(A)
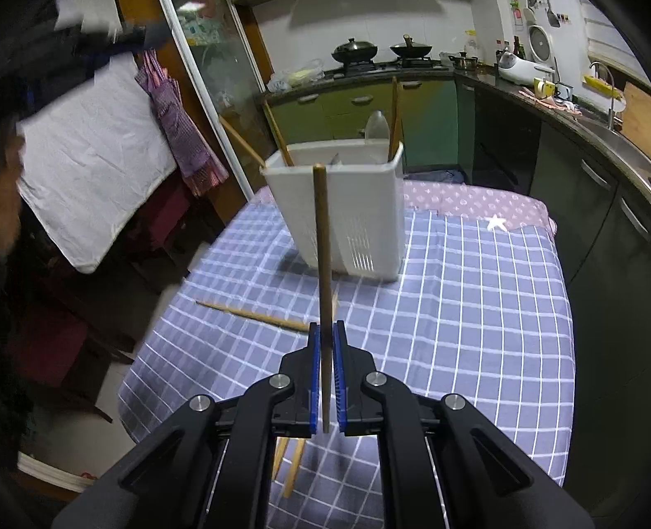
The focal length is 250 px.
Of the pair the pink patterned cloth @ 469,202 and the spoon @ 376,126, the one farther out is the pink patterned cloth.
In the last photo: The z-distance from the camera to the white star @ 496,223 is 0.328 metres.
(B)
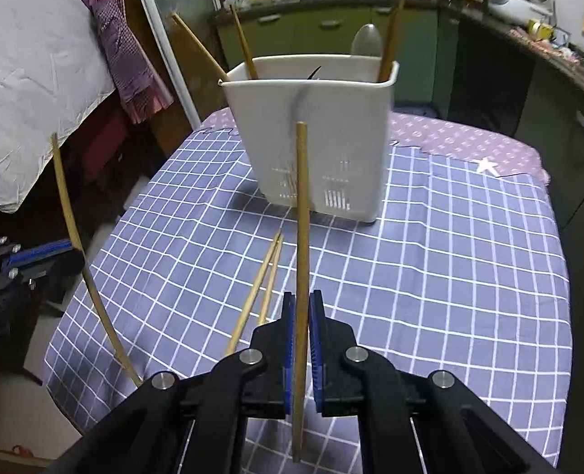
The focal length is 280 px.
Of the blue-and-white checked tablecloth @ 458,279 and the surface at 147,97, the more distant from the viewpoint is the surface at 147,97.
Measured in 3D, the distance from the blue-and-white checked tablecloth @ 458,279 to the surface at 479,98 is 1.163 metres.
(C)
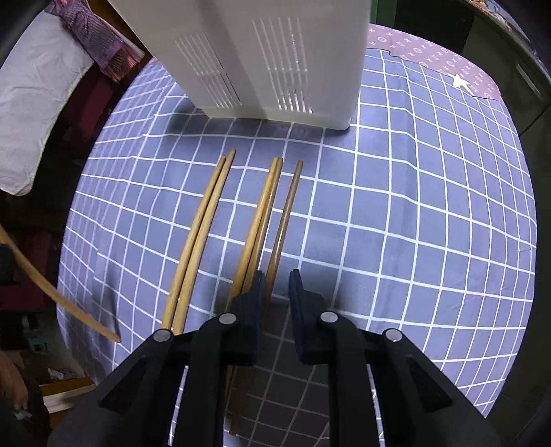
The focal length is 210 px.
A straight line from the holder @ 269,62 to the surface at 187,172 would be 0.110 metres long.
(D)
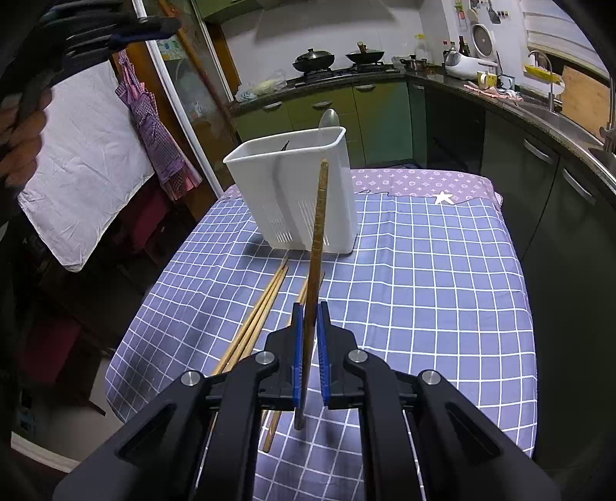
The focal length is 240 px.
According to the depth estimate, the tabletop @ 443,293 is 0.240 metres from the camera.
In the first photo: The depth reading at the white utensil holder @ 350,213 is 0.247 metres.
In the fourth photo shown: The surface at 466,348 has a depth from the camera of 0.189 metres.
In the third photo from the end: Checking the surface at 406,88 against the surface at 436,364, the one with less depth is the surface at 436,364.
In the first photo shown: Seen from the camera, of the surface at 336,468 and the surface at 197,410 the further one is the surface at 336,468.
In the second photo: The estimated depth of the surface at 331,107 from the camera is 0.186 metres.
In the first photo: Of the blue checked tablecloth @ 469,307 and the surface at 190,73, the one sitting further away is the surface at 190,73.
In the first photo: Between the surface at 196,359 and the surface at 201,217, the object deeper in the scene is the surface at 201,217.
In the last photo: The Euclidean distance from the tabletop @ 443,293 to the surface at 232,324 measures 0.263 metres.
